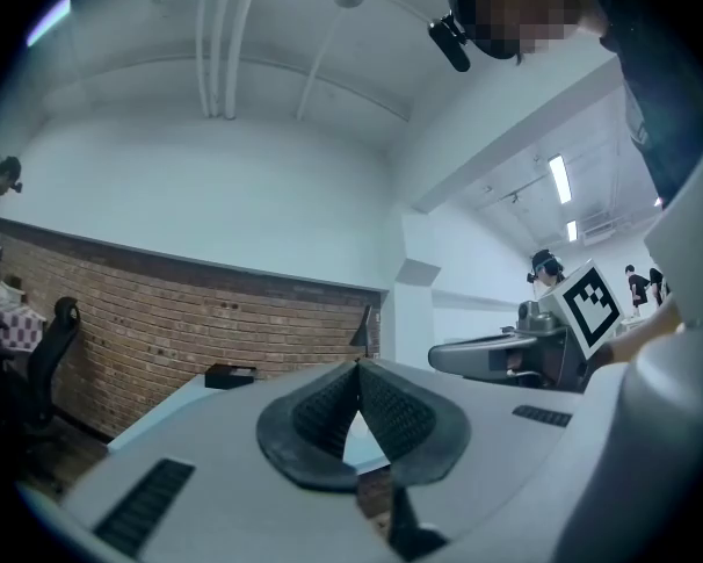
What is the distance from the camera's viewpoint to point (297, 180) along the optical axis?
1215 millimetres

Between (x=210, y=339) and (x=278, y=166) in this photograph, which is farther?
(x=278, y=166)

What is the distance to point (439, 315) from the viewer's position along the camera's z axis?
172.7cm

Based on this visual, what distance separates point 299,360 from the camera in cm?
109.0

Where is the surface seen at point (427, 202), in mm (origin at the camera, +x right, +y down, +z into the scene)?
(644, -668, 1340)

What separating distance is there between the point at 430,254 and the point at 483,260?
4.905 ft

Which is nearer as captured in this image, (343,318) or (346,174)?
(343,318)

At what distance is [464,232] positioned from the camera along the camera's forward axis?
6.853 feet

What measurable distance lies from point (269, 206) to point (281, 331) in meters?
0.846

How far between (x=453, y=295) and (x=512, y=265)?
237.6 centimetres

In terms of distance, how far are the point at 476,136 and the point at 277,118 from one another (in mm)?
1738

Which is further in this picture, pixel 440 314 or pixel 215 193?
pixel 440 314

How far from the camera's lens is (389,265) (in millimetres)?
1384

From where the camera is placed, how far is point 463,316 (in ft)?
6.268

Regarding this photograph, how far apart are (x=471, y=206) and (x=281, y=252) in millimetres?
2984

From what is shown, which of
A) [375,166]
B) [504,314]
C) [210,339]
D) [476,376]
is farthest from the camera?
[504,314]

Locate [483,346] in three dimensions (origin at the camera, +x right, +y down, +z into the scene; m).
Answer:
(0.124, 0.063, 0.138)

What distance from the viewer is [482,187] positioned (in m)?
2.035

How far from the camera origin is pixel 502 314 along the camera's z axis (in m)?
2.449

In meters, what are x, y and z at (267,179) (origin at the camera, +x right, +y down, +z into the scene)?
(-0.623, -0.747, 1.111)

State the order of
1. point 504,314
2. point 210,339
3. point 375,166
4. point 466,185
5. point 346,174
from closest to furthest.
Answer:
point 210,339, point 466,185, point 346,174, point 375,166, point 504,314

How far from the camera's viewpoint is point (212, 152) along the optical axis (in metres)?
0.953

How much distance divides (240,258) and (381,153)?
185.3cm
